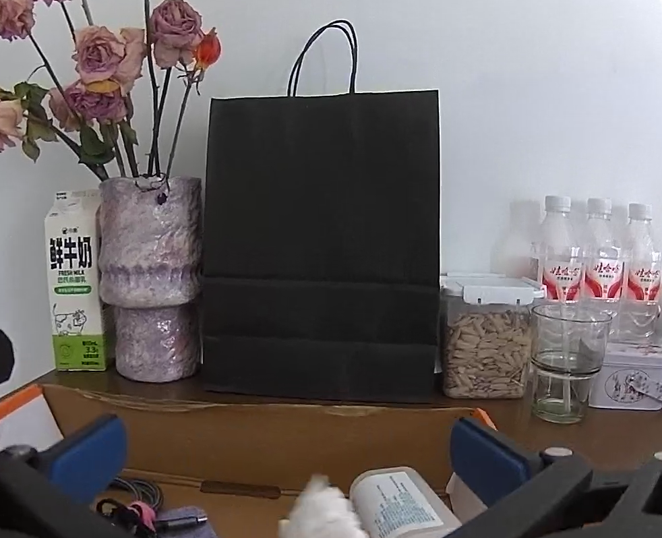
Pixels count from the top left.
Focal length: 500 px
**What's the distance to point (308, 103) from the camera position?
Options: 0.30 meters | 1.57 meters | 0.90 meters | 0.52 meters**
0.52 meters

**Given point (382, 430) and point (602, 312), return the one farther from the camera.
Options: point (602, 312) | point (382, 430)**
point (602, 312)

**Roughly how far is point (135, 88) from point (111, 407) in the actual scene?
Options: 0.21 meters | 0.38 meters**
0.38 meters

**How far off is point (111, 407) from whoever took this picture?
Options: 0.33 meters | 0.64 meters**
0.33 meters

